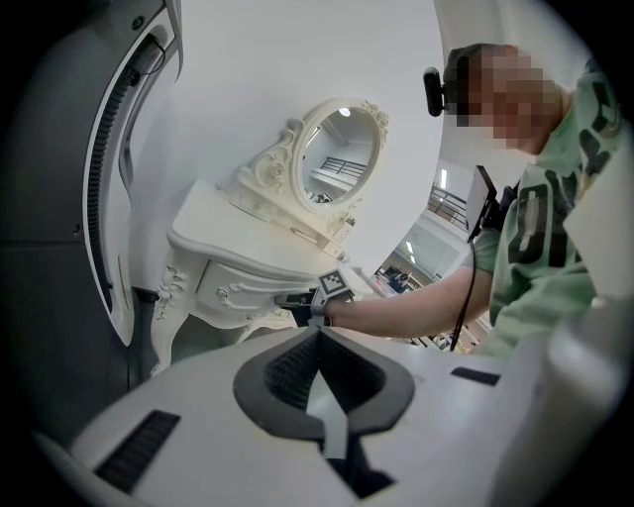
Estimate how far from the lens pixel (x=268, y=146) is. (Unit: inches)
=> about 20.6 inches
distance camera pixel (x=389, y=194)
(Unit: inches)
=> about 44.9 inches
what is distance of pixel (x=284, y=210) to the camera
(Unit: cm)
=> about 58.7 centimetres
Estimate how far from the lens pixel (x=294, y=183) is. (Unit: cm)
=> about 64.9 centimetres
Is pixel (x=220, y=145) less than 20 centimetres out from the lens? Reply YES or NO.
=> NO
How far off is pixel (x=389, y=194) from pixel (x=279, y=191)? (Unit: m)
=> about 0.954 metres
